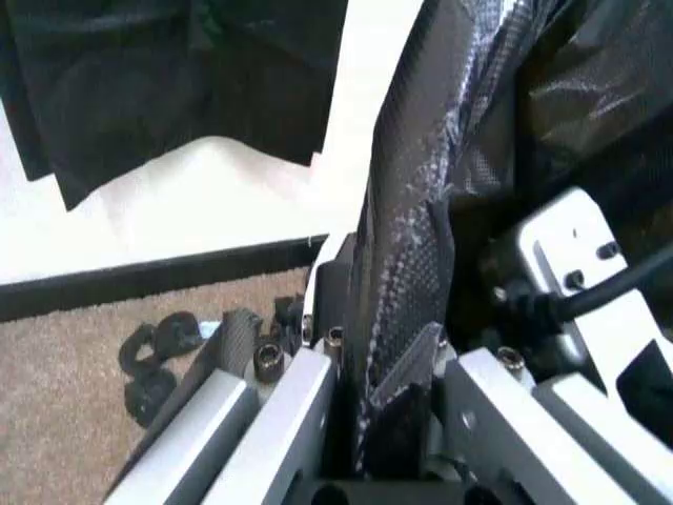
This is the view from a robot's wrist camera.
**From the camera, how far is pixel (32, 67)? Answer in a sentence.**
The estimated depth of pixel (32, 67) from the camera is 0.256 m.

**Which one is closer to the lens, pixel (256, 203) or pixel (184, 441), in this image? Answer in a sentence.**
Between pixel (256, 203) and pixel (184, 441), the one closer to the camera is pixel (184, 441).

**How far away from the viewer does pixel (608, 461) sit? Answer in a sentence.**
Pixel (608, 461) appears at a camera distance of 0.062 m.

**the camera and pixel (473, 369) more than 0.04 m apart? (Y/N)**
Y.

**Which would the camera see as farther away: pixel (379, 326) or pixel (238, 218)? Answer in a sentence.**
In terms of distance to the camera, between pixel (379, 326) and pixel (238, 218) the larger belongs to pixel (238, 218).

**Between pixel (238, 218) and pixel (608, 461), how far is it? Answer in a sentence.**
In the real scene, pixel (608, 461) and pixel (238, 218) are separated by 0.518 m, point to point.

